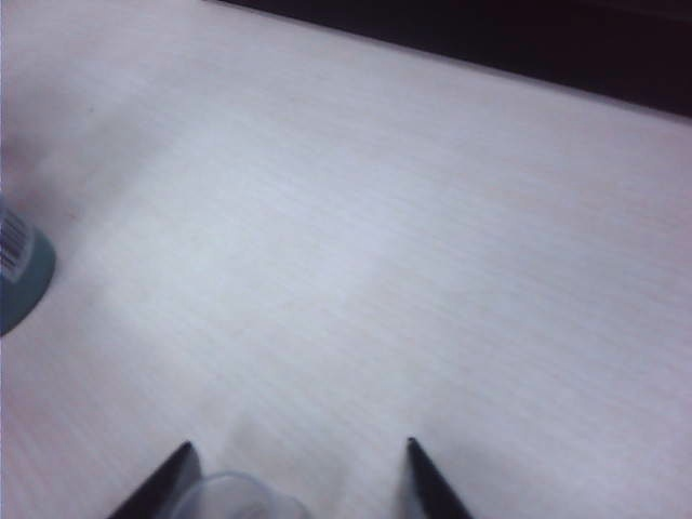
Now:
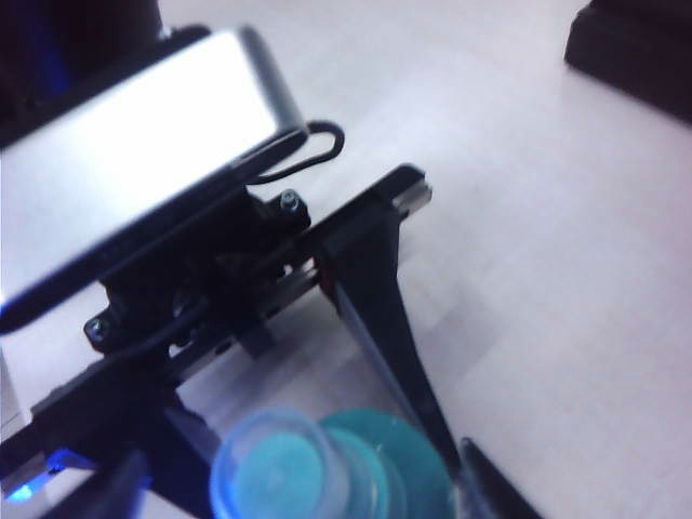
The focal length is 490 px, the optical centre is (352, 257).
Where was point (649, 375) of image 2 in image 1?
[233, 236]
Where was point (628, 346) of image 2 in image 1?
[216, 214]
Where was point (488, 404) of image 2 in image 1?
[51, 315]
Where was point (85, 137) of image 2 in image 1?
out of view
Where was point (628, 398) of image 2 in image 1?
[209, 264]
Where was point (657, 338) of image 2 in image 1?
[246, 200]
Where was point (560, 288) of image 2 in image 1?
[157, 178]
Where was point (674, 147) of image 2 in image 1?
[282, 39]
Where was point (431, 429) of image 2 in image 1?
moved
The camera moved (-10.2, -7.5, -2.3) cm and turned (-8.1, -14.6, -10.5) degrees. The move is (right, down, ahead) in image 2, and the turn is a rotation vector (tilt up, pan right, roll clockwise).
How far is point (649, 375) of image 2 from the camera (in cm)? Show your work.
In image 1: (233, 236)
Lens distortion: small
Corrected for the turn = (233, 236) rotated by (8.1, 14.6, 10.5) degrees = (371, 157)
Parallax in x = 371 − 649 = -278 px
Pixels from centre = 371 − 352 = 19 px
Depth = (focal length × move right − pixels from centre × move ahead) / parallax = (490 × (-10.2) − 19 × (-2.3)) / (-278) = (-4998 − (-43.7)) / (-278) = -4954.3 / (-278) = 17.8 cm
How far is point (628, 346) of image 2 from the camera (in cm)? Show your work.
In image 1: (216, 214)
Lens distortion: small
Corrected for the turn = (216, 214) rotated by (8.1, 14.6, 10.5) degrees = (358, 133)
Parallax in x = 358 − 628 = -270 px
Pixels from centre = 358 − 352 = 6 px
Depth = (focal length × move right − pixels from centre × move ahead) / parallax = (490 × (-10.2) − 6 × (-2.3)) / (-270) = (-4998 − (-13.8)) / (-270) = -4984.2 / (-270) = 18.5 cm
